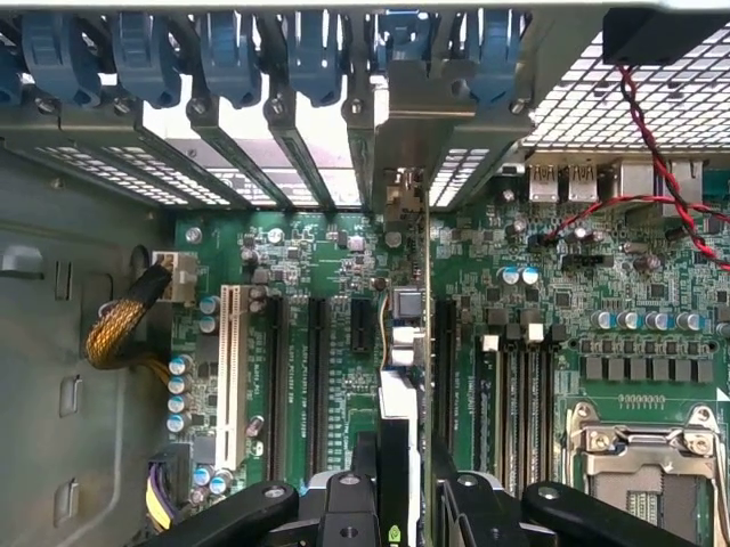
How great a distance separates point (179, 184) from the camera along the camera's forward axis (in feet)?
0.570

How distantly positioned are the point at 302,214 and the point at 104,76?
11.8 centimetres

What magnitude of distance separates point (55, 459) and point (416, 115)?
6.60 inches

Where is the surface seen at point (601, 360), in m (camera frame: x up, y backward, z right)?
(-0.039, -0.213, 0.114)

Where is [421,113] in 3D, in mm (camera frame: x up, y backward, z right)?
(39, -105, 13)

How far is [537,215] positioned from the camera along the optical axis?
0.718 feet

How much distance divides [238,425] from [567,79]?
0.191m

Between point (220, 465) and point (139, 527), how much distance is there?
0.050m

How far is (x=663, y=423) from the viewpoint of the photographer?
21.3 centimetres

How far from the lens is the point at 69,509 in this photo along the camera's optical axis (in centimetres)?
16.4

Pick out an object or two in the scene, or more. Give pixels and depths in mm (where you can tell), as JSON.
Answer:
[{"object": "gpu", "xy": [402, 342]}, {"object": "motherboard", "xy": [309, 245], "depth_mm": 224}]

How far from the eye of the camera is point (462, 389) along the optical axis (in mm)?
217

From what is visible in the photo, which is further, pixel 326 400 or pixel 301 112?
pixel 326 400

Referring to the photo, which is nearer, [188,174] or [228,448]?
[188,174]

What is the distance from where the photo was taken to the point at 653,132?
0.166 m

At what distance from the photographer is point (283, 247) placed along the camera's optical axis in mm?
224

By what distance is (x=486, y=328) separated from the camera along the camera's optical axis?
219 millimetres

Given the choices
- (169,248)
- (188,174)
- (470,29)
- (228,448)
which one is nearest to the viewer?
(470,29)
